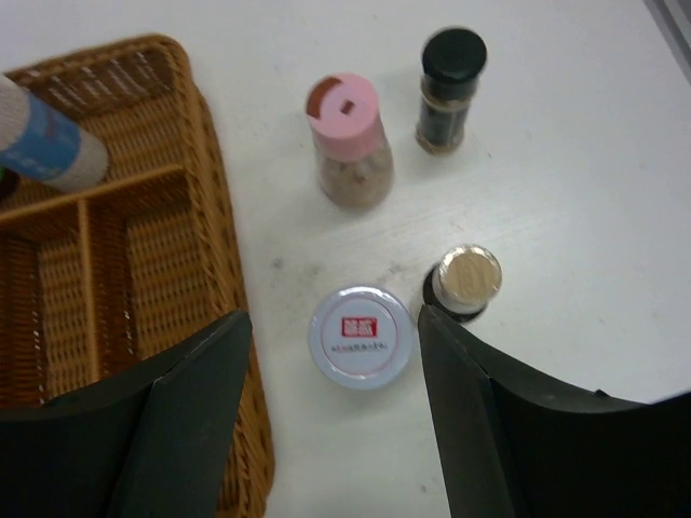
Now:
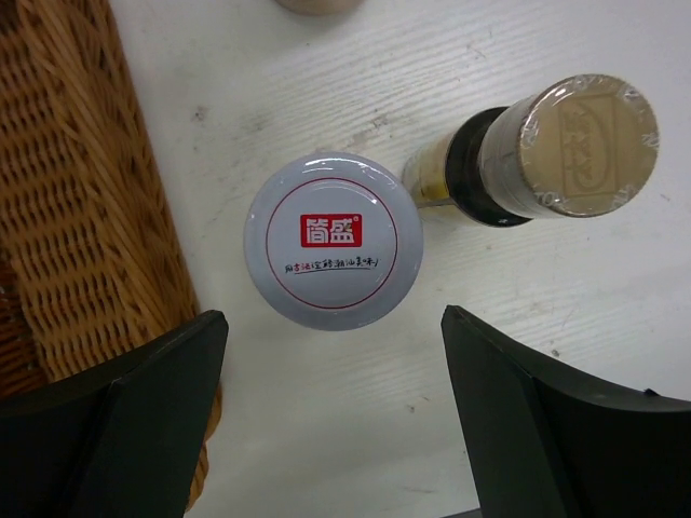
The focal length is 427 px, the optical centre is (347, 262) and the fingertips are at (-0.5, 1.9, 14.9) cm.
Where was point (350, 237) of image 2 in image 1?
[370, 331]
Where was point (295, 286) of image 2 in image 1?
[337, 360]
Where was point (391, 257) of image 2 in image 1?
[394, 343]
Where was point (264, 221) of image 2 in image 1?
[320, 321]
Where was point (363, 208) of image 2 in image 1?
[377, 314]
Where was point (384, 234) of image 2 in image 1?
[390, 330]
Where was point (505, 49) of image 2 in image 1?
[476, 224]
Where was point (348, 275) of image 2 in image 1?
[368, 354]
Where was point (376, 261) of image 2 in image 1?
[385, 346]
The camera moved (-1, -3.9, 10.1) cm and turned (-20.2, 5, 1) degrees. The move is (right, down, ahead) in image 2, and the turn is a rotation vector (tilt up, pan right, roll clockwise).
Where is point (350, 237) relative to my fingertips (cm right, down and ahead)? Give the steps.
Match in image 1: (370, 331)
Lens distortion: small
Corrected for the turn = (370, 331) rotated by (20.2, -5, -1) degrees = (332, 179)
Parallax in y = 179 - 237 = -58 px
Pixels from centre = 179 - 262 = -83 px
Depth = (focal length * move down - pixels from centre * move ahead) / parallax = (427 * (-3.9) - (-83) * 10.1) / (-58) = (-1665.3 - (-838.3)) / (-58) = -827 / (-58) = 14.3 cm
Right of the camera = (x - centre x) * depth / focal length = (350 - 347) * 14.3 / 427 = 0.1 cm
Down from the camera = (y - centre y) * depth / focal length = (237 - 262) * 14.3 / 427 = -0.8 cm
Offset = (right, down, depth) - fingertips = (0.1, -0.8, 14.3) - (-0.5, 1.9, 14.9) = (0.6, -2.7, -0.6) cm
Would closing now pinch that exact spot? no
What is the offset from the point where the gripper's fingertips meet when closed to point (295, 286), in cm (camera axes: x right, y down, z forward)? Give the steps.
Match in image 1: (337, 360)
Lens distortion: small
Corrected for the turn = (337, 360) rotated by (20.2, -5, -1) degrees = (300, 208)
Parallax in y = 208 - 286 = -78 px
Pixels from centre = 208 - 262 = -54 px
Depth = (focal length * move down - pixels from centre * move ahead) / parallax = (427 * (-3.9) - (-54) * 10.1) / (-78) = (-1665.3 - (-545.4)) / (-78) = -1119.9 / (-78) = 14.4 cm
Right of the camera = (x - centre x) * depth / focal length = (295 - 347) * 14.4 / 427 = -1.8 cm
Down from the camera = (y - centre y) * depth / focal length = (286 - 262) * 14.4 / 427 = 0.8 cm
Offset = (right, down, depth) - fingertips = (-1.8, 0.8, 14.4) - (-0.5, 1.9, 14.9) = (-1.3, -1.1, -0.5) cm
Would closing now pinch that exact spot? maybe
